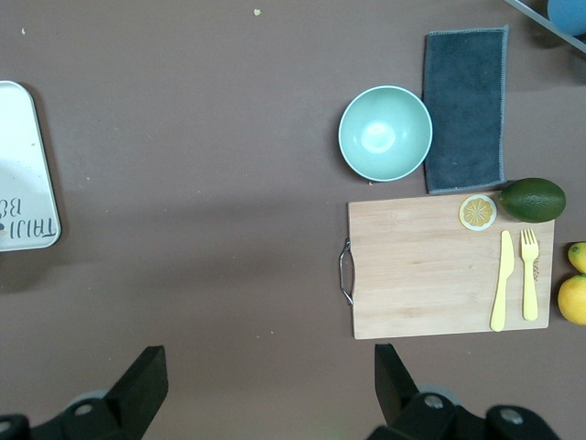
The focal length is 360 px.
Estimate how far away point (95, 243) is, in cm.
59.0
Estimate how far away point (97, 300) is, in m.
0.608
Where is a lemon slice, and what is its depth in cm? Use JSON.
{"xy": [479, 208], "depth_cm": 56.1}
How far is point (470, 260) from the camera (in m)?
0.580
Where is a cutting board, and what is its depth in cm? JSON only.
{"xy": [426, 270], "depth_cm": 58.4}
